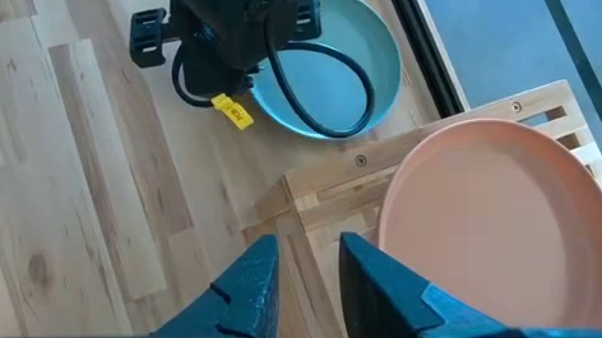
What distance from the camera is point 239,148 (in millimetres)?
453

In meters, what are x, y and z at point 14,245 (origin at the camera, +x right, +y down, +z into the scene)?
(-0.277, 0.074, 0.376)

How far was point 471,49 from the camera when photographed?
1647mm

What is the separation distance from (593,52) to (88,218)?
6.740 ft

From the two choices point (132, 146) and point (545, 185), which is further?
point (132, 146)

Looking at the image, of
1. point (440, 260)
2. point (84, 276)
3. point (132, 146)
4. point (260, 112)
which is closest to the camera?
point (440, 260)

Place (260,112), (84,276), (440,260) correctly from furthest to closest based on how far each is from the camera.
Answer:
(260,112), (84,276), (440,260)

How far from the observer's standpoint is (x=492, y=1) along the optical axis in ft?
5.661

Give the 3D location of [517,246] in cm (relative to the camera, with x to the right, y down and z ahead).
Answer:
(15.8, 5.8, 31.4)

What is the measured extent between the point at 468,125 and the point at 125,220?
325 mm

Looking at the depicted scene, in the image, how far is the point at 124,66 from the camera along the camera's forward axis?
440 mm

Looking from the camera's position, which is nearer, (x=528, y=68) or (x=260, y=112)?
(x=260, y=112)

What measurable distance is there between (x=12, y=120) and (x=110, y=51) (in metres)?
0.123

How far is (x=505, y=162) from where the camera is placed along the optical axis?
325 mm

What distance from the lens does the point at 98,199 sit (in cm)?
40.5

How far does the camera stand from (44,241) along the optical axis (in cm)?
38.4

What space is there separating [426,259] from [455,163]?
0.248 ft

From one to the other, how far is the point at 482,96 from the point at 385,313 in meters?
1.702

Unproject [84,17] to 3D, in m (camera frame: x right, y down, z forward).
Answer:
(-0.238, -0.167, 0.441)

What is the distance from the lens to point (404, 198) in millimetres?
300

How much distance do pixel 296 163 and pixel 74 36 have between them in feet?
0.915

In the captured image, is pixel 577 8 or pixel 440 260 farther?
pixel 577 8

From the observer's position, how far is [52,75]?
41.9 centimetres
